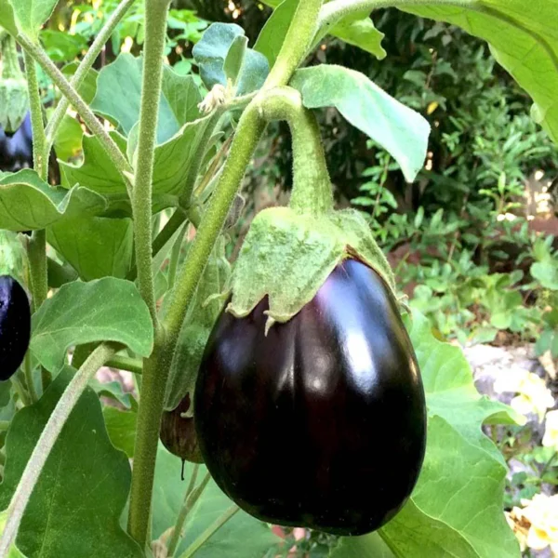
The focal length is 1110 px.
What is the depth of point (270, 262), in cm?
48.5
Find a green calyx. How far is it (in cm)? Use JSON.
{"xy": [299, 228], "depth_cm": 48.4}
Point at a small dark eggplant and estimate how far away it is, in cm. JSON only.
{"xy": [315, 408], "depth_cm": 46.6}
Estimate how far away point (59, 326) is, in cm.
55.9
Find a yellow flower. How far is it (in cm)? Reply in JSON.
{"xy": [526, 391], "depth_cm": 109.6}
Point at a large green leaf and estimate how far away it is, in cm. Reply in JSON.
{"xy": [163, 169], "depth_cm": 58.0}
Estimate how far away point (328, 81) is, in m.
0.470
